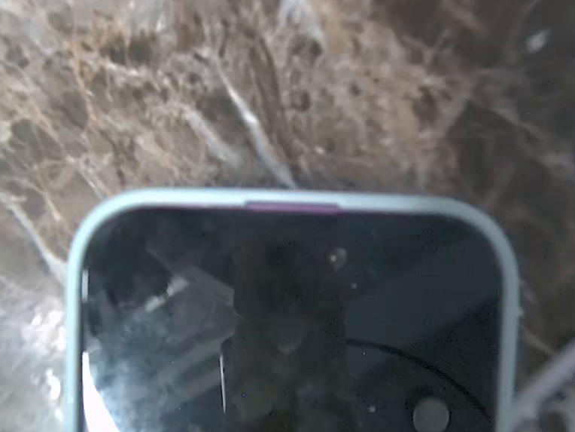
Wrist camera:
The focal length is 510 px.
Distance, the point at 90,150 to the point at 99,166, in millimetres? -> 4
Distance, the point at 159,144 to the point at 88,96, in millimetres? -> 20
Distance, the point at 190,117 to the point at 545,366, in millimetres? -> 98
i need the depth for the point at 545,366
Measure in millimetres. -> 115
